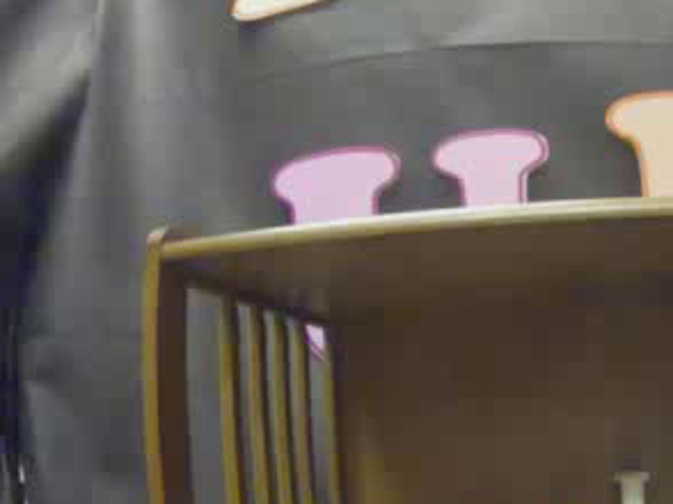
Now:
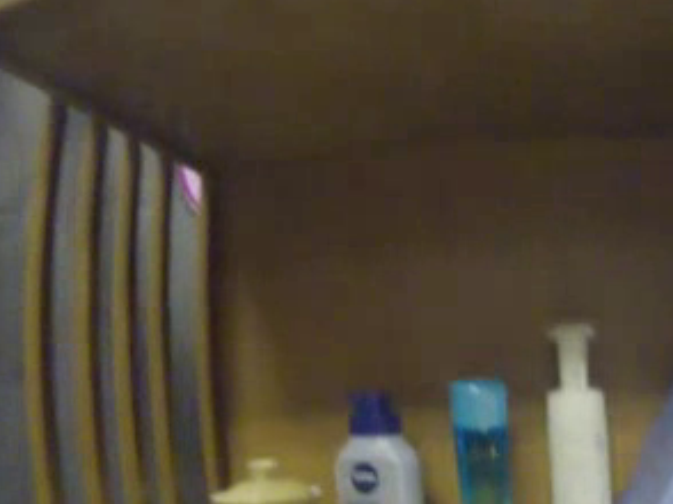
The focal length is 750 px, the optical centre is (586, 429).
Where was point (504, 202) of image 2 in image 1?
[577, 360]
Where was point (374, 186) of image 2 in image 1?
[470, 343]
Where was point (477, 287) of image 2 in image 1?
[556, 430]
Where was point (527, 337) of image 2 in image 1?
[597, 476]
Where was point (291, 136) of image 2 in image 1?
[405, 309]
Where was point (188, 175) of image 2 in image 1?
[315, 332]
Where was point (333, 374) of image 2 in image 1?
[440, 499]
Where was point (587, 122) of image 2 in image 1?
[644, 299]
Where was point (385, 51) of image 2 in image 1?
[492, 273]
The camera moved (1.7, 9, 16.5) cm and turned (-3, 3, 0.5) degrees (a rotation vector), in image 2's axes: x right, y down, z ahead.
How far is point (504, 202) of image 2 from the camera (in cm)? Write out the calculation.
In image 1: (577, 360)
Lens distortion: too large to triangulate
Depth by eye ≈ 57.3 cm
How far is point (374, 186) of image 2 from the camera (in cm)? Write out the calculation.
In image 1: (470, 343)
Lens distortion: too large to triangulate
Depth by eye ≈ 56.6 cm
